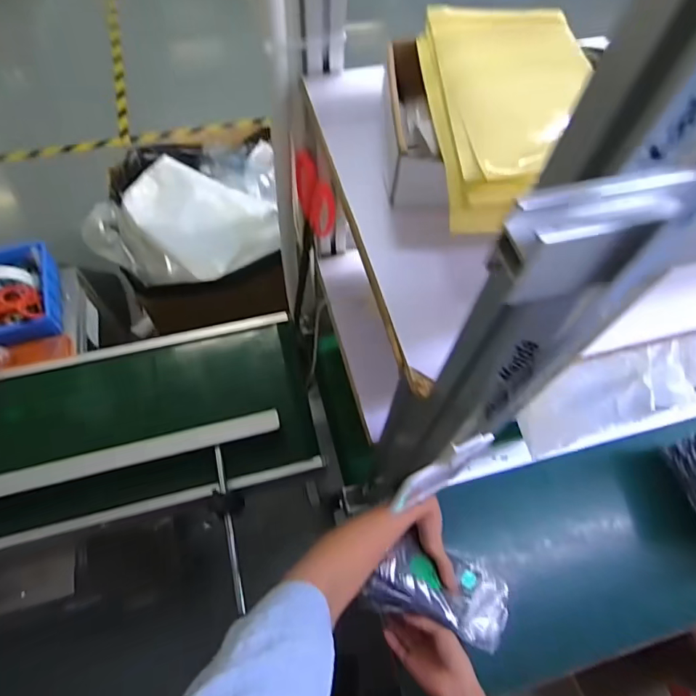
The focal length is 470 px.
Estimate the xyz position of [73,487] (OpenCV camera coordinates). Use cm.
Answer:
(-49.2, 25.1, 83.5)

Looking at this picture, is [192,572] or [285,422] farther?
[192,572]

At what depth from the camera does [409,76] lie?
441 mm

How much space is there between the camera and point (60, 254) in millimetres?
2293

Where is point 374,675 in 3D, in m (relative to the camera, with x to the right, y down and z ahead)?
(0.048, 0.598, 0.850)

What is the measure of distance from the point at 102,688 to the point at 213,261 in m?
0.93

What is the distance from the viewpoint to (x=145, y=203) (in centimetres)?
116.3

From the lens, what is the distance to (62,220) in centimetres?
223.8

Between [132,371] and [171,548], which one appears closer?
[132,371]

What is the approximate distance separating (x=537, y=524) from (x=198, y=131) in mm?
2296

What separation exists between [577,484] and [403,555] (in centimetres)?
37.5

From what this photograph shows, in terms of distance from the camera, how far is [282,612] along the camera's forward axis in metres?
0.37

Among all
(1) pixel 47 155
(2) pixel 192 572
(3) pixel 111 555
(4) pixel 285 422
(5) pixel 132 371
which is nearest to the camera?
(4) pixel 285 422

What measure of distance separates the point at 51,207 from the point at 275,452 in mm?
2101

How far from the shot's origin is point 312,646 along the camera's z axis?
36.6 cm

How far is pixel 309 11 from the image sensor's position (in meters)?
0.47

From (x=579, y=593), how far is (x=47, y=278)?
1.09 meters

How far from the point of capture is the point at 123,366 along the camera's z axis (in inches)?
35.73

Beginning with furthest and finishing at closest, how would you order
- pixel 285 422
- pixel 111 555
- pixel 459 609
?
1. pixel 111 555
2. pixel 285 422
3. pixel 459 609

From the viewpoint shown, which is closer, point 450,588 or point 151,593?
point 450,588

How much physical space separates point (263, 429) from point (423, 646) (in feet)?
1.21

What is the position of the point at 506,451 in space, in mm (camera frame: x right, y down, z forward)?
(279, 182, 821)

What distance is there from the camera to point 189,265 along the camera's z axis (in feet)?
3.76
